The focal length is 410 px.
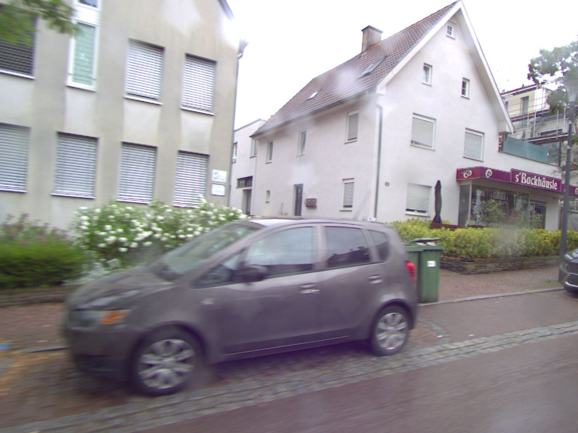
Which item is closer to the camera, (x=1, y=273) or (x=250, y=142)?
(x=1, y=273)

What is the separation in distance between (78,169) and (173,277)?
29.5 ft

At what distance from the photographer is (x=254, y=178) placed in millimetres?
24593

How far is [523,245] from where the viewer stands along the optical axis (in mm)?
12899

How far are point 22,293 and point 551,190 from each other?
2140 centimetres

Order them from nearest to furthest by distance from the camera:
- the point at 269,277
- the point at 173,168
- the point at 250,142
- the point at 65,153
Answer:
the point at 269,277
the point at 65,153
the point at 173,168
the point at 250,142

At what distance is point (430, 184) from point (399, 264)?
12.8m

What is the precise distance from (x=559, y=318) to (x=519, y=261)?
4728 millimetres

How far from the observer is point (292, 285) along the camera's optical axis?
4022 mm

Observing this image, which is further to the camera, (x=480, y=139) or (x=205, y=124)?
(x=480, y=139)

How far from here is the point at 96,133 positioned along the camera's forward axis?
11.2 m

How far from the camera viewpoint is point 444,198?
669 inches

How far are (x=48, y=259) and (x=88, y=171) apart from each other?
472 centimetres

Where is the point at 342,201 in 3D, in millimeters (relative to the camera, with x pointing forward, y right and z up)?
(16615, 2210, 604)

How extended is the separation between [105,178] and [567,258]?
37.6ft

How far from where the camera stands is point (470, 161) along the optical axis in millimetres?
17723

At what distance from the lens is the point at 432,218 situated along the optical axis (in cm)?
1536

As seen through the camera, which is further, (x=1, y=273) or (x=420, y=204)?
(x=420, y=204)

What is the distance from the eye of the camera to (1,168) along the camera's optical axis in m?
10.5

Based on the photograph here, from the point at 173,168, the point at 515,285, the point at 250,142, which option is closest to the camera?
the point at 515,285

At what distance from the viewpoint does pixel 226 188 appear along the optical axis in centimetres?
1290

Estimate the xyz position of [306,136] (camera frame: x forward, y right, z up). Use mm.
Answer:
(19494, 851, 3668)

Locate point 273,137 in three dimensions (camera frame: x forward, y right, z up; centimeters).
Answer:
(2268, -81, 421)
